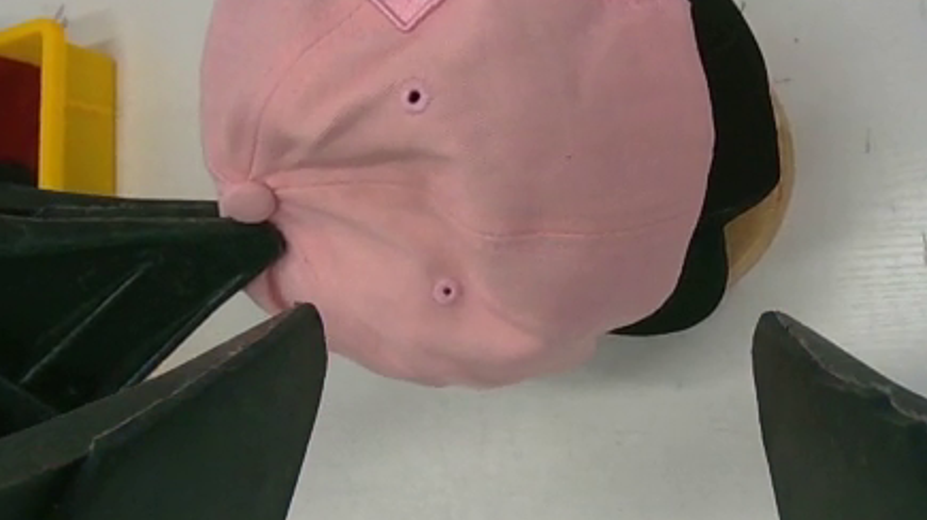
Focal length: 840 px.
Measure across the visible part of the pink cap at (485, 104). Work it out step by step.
Physical span ~ 14.9 cm
Opposite edges: (213, 176), (695, 49)
Span in the image = sqrt((695 - 213)**2 + (176 - 49)**2) = 498 px
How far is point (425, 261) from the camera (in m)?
0.249
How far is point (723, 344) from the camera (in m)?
0.437
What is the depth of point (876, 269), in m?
0.407
